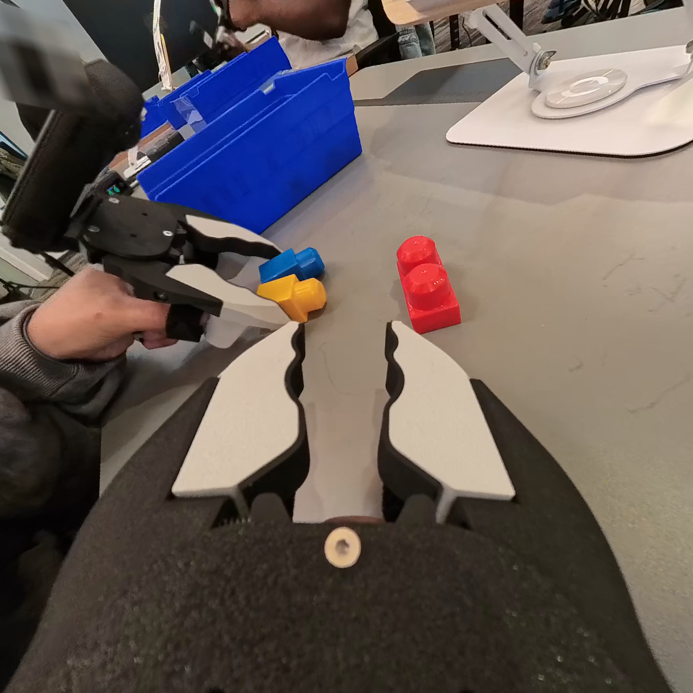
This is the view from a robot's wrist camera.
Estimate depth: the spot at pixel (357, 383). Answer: About 20.2 centimetres.
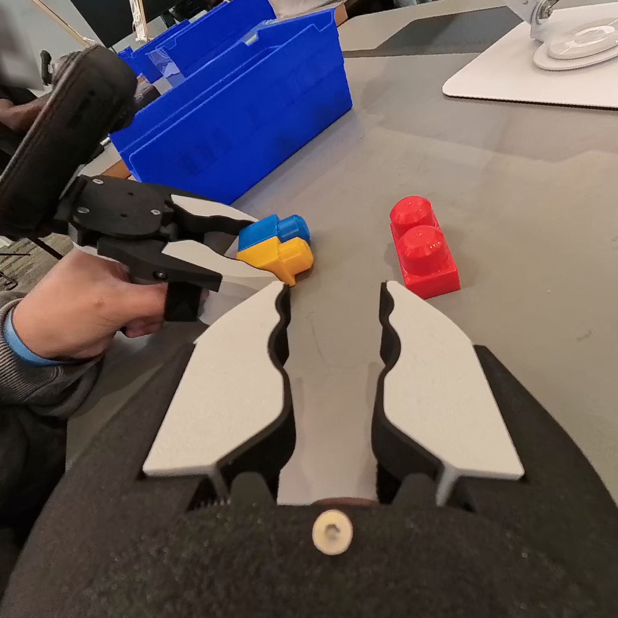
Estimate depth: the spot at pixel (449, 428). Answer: About 6.7 centimetres.
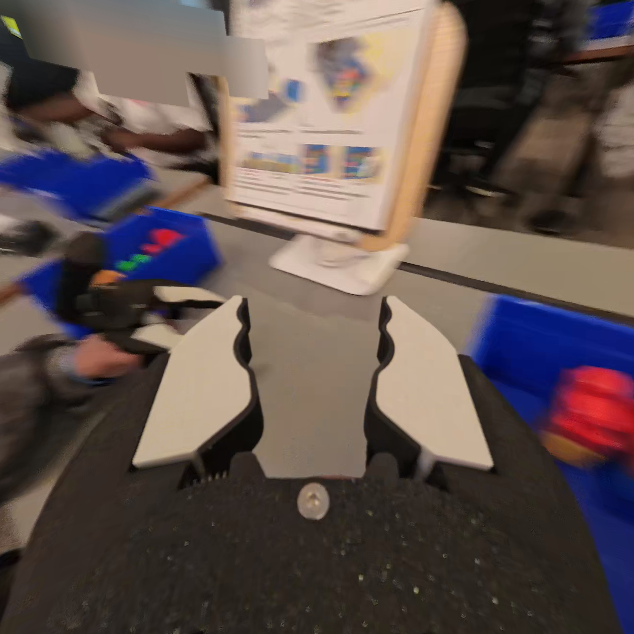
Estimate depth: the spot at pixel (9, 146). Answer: About 158.4 centimetres.
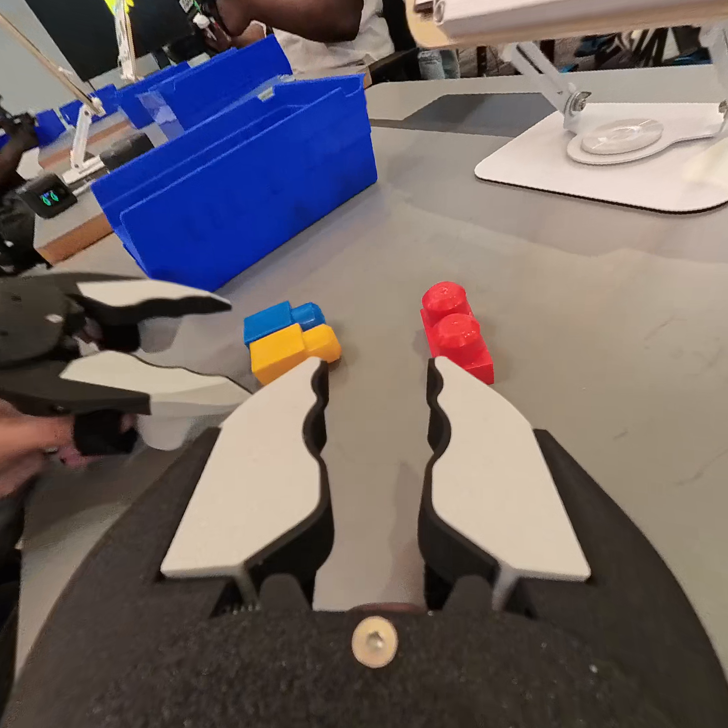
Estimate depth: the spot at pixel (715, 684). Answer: About 4.4 centimetres.
